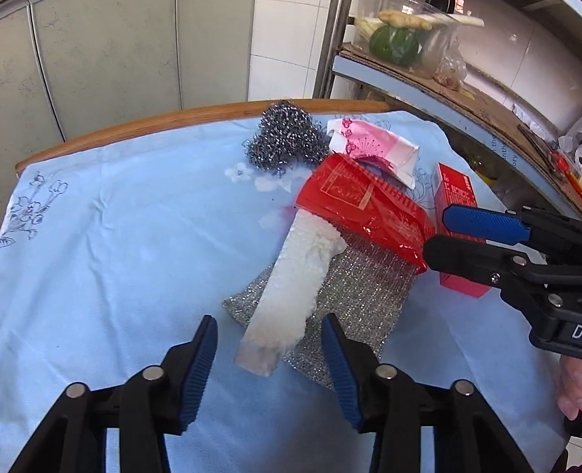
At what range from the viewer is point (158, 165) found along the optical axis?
0.206 m

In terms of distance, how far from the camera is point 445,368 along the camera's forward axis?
0.456 ft

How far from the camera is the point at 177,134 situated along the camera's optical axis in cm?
23.5

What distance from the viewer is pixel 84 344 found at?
11.2 centimetres

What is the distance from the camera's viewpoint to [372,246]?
0.169 m

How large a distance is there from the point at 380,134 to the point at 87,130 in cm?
66.1

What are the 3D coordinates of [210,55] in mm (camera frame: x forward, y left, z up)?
(742, 253, 613)

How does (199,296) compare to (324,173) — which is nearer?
(199,296)

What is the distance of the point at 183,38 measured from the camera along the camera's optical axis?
602mm

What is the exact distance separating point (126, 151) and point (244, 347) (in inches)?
8.26

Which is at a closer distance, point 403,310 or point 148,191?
point 403,310

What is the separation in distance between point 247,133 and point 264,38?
2.927 feet

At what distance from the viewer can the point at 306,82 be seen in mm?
923

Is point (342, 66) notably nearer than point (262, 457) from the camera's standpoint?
No

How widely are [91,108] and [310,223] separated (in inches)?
25.84

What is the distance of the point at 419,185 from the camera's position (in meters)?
0.253

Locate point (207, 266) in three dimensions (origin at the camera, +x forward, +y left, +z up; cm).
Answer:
(15.9, 5.0, -1.8)

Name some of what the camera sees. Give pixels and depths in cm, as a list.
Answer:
- pink-white wrapper (370,144): 23.2 cm
- steel wool ball (286,138): 20.1 cm
- metal shelf (424,104): 43.0 cm
- red packet (365,209): 16.1 cm
- blue-clothed table (117,240): 15.8 cm
- white crumpled strip (294,279): 13.9 cm
